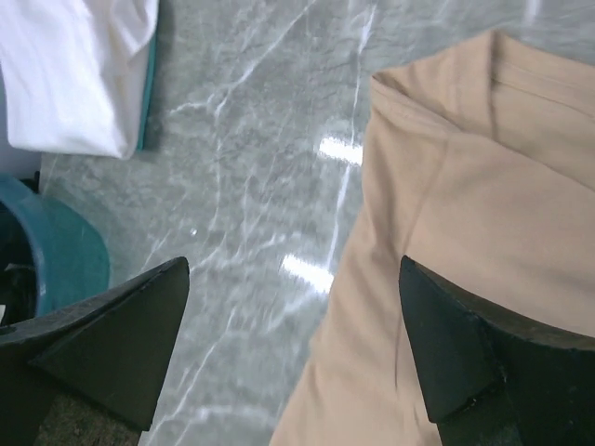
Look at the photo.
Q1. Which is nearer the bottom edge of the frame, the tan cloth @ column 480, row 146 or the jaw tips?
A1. the jaw tips

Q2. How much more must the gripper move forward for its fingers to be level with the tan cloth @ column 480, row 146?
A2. 9.2 cm

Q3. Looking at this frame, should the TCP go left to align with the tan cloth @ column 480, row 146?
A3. no

